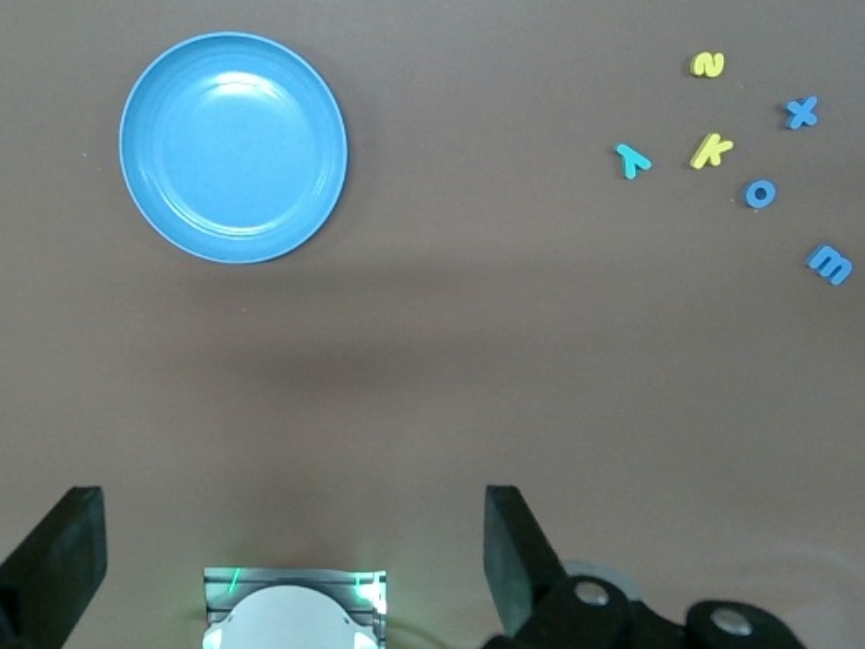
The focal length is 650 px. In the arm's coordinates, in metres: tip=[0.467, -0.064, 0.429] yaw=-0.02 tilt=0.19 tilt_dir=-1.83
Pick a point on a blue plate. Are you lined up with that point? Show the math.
Blue plate: pixel (230, 140)
Where the gripper would land: (347, 197)
Error right in the picture ≈ -0.102 m
Error up in the picture ≈ 0.053 m
Picture right, in the arm's axes = (cos(yaw), sin(yaw)) = (cos(-0.02), sin(-0.02)) = (1.000, -0.020)
Picture up, in the arm's axes = (-sin(yaw), cos(yaw)) = (0.020, 1.000)
Move = error right * picture right + error up * picture up = -0.102 * (1.000, -0.020) + 0.053 * (0.020, 1.000) = (-0.101, 0.055) m
Target = tip + move = (0.467, -0.064) + (-0.101, 0.055) = (0.366, -0.009) m
Distance to move = sqrt((-0.101)^2 + 0.055^2) = 0.115 m
Lined up (within 0.02 m)? 0.115 >= 0.02, so no
